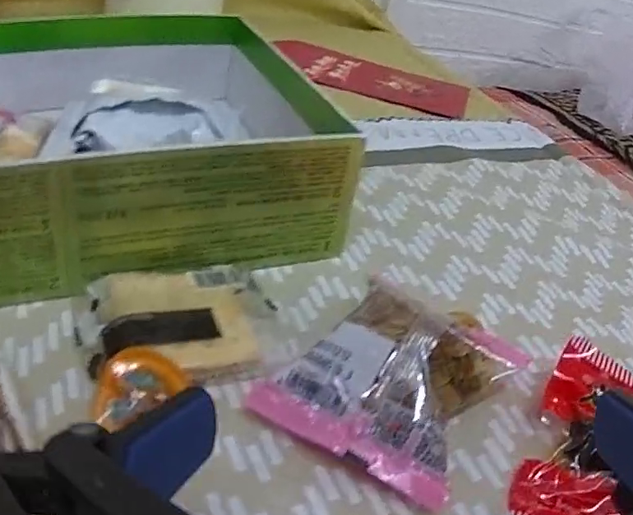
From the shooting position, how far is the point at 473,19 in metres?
0.873

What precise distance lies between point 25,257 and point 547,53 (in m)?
0.958

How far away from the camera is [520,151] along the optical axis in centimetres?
49.4

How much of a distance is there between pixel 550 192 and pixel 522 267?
11.6cm

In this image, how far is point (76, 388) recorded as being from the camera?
229mm

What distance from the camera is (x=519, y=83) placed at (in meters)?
0.987

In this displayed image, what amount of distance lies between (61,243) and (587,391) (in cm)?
23.8

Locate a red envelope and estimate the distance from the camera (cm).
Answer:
(384,77), 58.3 cm

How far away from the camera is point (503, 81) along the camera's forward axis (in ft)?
3.186

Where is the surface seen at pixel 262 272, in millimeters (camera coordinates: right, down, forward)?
(-27, 8, 308)

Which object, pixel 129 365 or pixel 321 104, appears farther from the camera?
pixel 321 104

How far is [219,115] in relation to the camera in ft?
1.475

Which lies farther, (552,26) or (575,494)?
(552,26)

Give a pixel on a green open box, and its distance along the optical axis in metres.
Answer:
[71,225], 0.248 metres

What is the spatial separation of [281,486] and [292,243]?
132 mm

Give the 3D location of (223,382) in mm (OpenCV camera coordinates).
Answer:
(-39, 50, 244)

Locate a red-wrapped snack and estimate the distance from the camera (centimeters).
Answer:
(565, 489), 21.2 centimeters

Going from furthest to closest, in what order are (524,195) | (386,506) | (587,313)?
1. (524,195)
2. (587,313)
3. (386,506)

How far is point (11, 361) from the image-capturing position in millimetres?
233

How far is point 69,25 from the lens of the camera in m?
0.386
